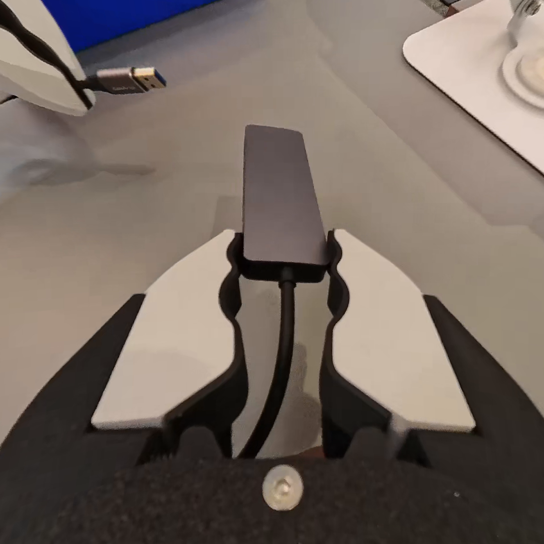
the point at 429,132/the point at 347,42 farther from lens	The point at 347,42
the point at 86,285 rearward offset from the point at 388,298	0.13 m
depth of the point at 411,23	0.31 m
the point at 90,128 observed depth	0.28 m
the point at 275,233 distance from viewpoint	0.12 m
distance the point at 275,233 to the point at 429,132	0.21 m
